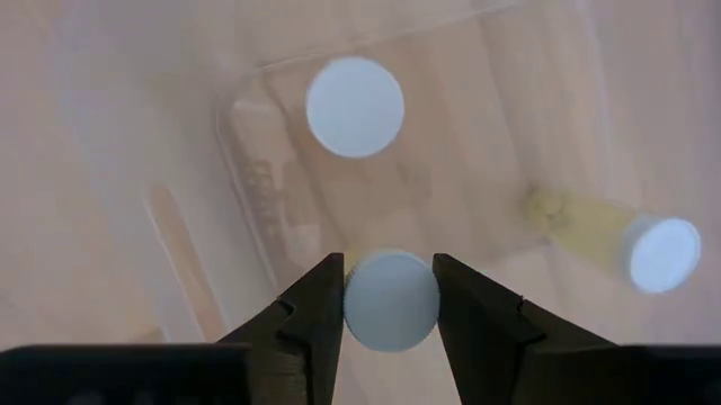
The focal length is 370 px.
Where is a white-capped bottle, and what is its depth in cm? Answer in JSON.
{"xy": [391, 300], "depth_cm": 9.1}
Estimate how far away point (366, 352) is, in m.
0.188
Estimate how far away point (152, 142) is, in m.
0.156
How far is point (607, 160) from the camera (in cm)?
18.3
